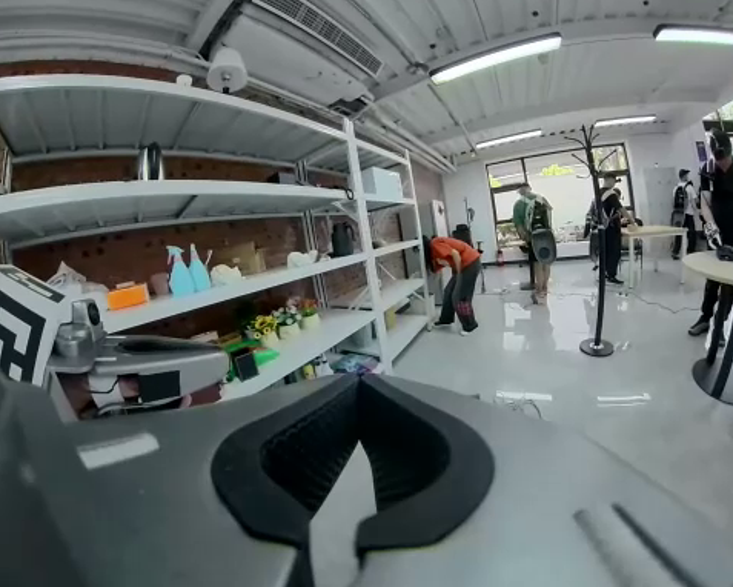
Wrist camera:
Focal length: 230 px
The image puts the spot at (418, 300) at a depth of 2.51 metres.
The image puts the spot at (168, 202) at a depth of 0.75 metres.
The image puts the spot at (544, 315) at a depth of 2.21 metres.
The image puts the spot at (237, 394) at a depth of 0.84 metres.
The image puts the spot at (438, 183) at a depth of 4.95 metres.
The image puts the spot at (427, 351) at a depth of 2.09 metres.
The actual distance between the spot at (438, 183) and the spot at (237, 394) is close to 5.55 metres.
